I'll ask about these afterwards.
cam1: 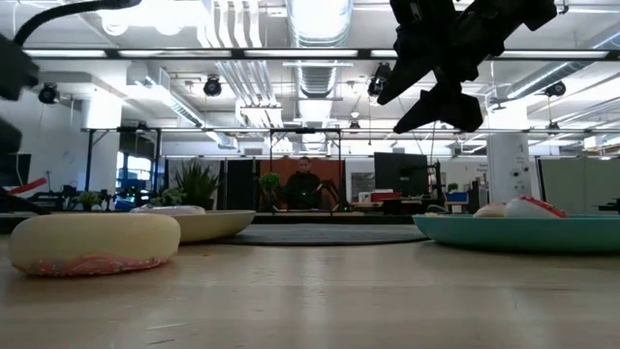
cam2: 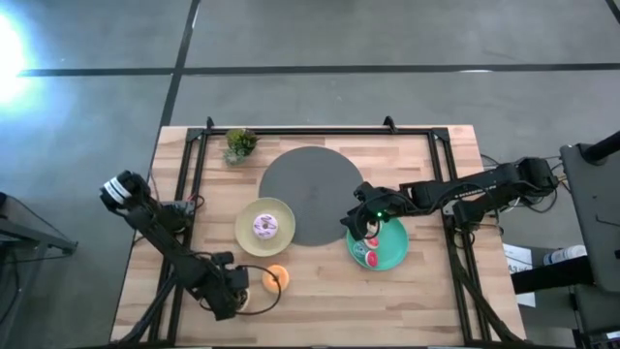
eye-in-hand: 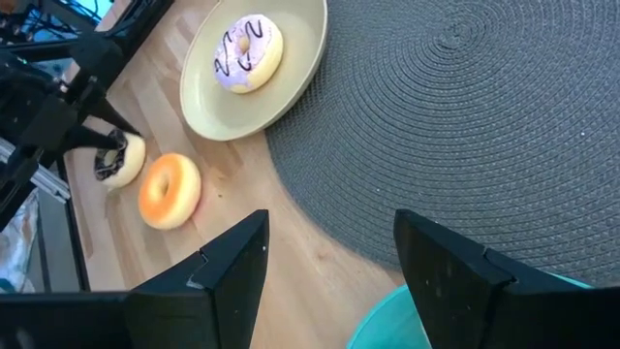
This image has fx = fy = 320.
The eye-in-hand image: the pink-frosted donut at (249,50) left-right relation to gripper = left
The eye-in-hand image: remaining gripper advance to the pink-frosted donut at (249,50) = 23.9cm
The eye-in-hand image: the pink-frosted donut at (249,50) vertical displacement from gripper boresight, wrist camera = up by 5.9cm
